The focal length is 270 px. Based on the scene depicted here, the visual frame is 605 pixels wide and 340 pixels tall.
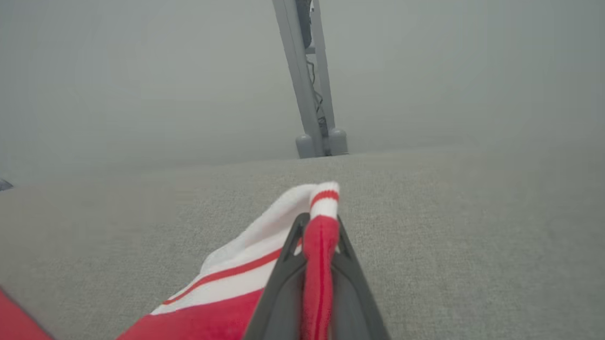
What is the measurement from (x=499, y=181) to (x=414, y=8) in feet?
1.034

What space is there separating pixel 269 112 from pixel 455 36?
36.2 cm

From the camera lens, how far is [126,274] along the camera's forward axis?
0.255 metres

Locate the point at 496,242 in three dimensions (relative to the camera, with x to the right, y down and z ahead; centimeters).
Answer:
(15.8, 5.9, 20.5)

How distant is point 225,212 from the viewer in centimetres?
30.9

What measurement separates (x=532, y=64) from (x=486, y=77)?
0.070 meters

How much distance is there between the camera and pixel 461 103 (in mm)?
504

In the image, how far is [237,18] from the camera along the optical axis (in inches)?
19.13

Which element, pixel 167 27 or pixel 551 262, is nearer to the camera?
pixel 551 262

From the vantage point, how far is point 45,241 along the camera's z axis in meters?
0.339

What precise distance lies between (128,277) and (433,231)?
288mm

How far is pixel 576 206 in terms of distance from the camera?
0.729 ft

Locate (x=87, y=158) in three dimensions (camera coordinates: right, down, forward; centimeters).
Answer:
(-59.4, -3.2, 75.4)

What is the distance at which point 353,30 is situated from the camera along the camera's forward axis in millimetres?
473

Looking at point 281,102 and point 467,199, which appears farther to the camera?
point 281,102

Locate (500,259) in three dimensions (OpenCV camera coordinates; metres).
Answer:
(0.153, 0.069, 0.192)

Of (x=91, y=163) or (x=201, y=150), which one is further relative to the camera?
(x=91, y=163)

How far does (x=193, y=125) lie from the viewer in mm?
631

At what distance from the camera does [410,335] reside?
160mm

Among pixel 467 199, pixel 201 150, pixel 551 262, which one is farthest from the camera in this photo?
pixel 201 150

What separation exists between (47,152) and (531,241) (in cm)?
106.4

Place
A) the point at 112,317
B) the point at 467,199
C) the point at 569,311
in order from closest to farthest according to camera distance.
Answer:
the point at 569,311 → the point at 112,317 → the point at 467,199

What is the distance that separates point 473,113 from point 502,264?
1.340 ft
